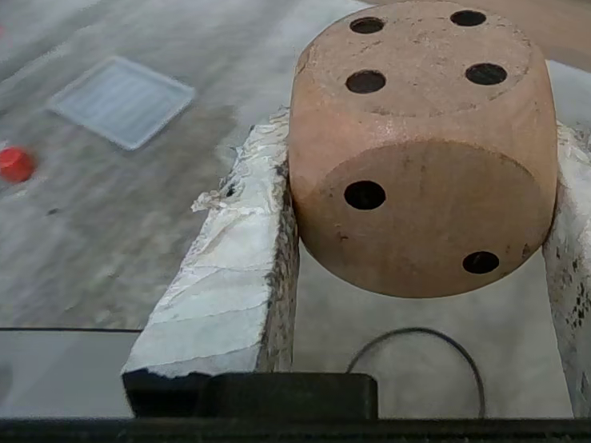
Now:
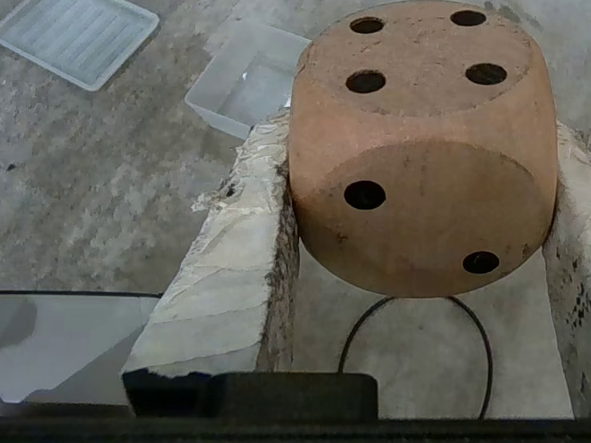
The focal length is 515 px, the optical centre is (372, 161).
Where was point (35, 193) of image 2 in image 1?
[71, 234]
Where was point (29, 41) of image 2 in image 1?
[82, 109]
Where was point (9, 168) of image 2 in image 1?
[51, 212]
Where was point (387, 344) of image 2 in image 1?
[386, 371]
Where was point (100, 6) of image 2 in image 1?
[145, 82]
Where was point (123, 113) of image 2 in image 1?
[158, 169]
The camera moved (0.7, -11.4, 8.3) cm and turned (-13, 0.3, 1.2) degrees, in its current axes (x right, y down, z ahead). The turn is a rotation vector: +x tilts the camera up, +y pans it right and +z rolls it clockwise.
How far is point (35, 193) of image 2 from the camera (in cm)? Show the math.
In image 1: (71, 234)
Lens distortion: small
Corrected for the turn = (71, 234) rotated by (13, -0.3, -1.2) degrees = (70, 123)
Shift in y = 123 - 193 = -70 px
Pixels from centre = 123 - 161 = -38 px
Depth = (focal length * move down - pixels from centre * move ahead) / shift = (515 * (-11.4) - (-38) * 8.3) / (-70) = (-5871 - (-315.4)) / (-70) = -5555.6 / (-70) = 79.4 cm
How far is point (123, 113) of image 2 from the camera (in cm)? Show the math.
In image 1: (158, 169)
Lens distortion: small
Corrected for the turn = (158, 169) rotated by (13, -0.3, -1.2) degrees = (149, 55)
Shift in y = 55 - 113 = -58 px
Pixels from centre = 55 - 161 = -106 px
Depth = (focal length * move down - pixels from centre * move ahead) / shift = (515 * (-11.4) - (-106) * 8.3) / (-58) = (-5871 - (-879.8)) / (-58) = -4991.2 / (-58) = 86.1 cm
